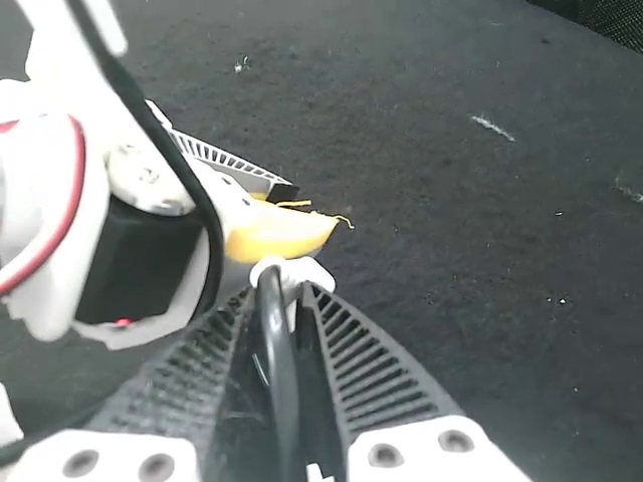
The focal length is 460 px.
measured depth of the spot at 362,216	10.4 inches
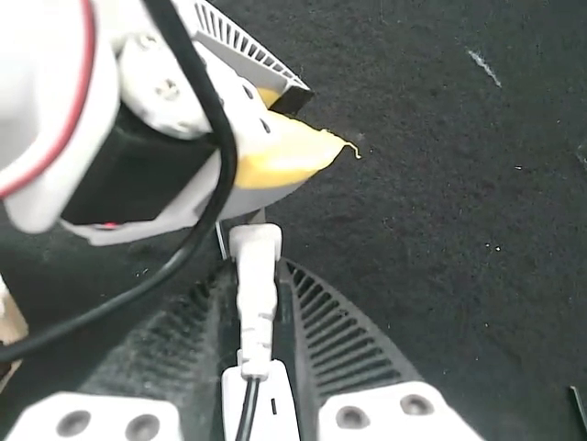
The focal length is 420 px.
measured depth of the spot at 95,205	3.3 inches
